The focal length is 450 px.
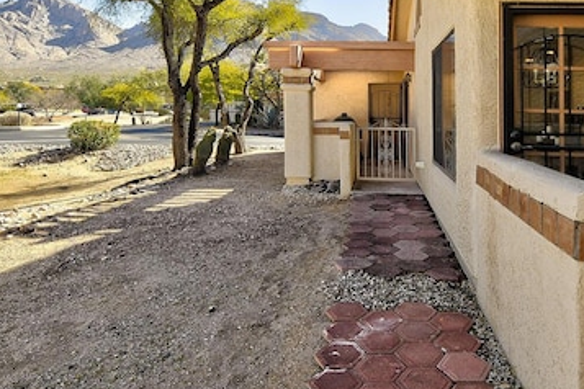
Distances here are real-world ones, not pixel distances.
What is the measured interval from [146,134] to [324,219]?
3212 cm

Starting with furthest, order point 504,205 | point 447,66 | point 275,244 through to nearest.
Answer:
1. point 275,244
2. point 447,66
3. point 504,205

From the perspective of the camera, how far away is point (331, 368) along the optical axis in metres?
3.60

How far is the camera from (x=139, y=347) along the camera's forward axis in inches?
174

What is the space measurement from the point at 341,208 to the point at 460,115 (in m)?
4.61

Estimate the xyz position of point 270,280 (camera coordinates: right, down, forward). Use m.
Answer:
(-0.21, 1.01, 5.66)

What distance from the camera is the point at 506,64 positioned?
4.09 metres

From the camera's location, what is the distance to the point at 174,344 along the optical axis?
14.5 ft

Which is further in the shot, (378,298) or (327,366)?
(378,298)

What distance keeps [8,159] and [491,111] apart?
997 inches

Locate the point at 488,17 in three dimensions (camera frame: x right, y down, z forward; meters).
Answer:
(1.92, -1.74, 3.99)

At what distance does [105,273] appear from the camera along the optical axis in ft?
21.5

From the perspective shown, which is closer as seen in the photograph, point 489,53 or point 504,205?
point 504,205

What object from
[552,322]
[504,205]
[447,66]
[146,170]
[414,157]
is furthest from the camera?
[146,170]

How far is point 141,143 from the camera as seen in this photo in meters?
29.9

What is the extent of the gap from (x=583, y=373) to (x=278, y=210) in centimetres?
742

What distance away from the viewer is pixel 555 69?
164 inches

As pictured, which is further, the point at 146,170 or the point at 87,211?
the point at 146,170

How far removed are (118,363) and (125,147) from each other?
23252mm

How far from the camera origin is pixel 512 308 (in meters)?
3.25

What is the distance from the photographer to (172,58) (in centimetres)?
1675

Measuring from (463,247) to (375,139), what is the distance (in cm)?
779

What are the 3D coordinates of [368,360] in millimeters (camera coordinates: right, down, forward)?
(634, 1297, 3638)
